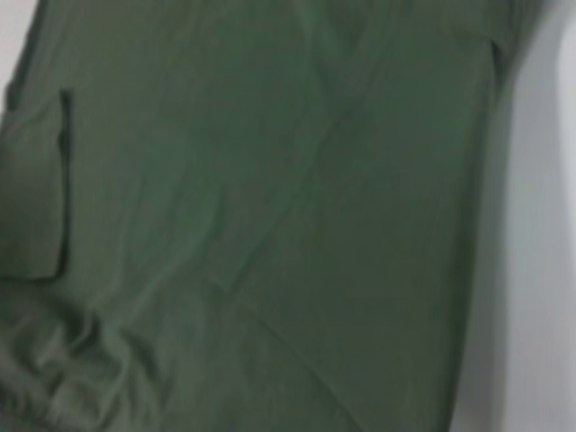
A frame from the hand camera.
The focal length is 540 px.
- point (284, 152) depth from viewpoint: 324 mm
- depth difference (point (442, 193) farther than point (527, 343)): 39 mm
- estimated depth of point (432, 251): 250 mm
- point (179, 140) distance from lens: 385 mm
